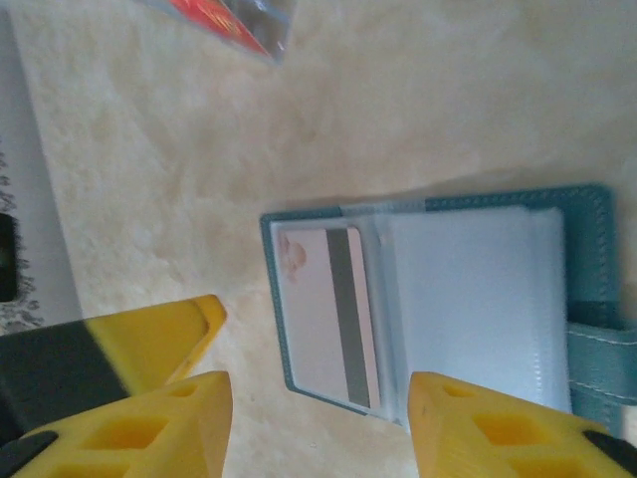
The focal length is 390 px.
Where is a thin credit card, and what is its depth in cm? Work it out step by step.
Pixel: (321, 264)
Opposite edges: (317, 229), (336, 399)
Size in the image = sqrt((336 - 317)^2 + (399 - 229)^2) = 171 px
Actual size ≈ 8.7 cm
Depth = focal length * actual size / size in the image = 390 * 8.7 / 171 = 19.8 cm
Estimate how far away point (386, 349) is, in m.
0.169
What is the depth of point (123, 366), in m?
0.128
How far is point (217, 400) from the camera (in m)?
0.082
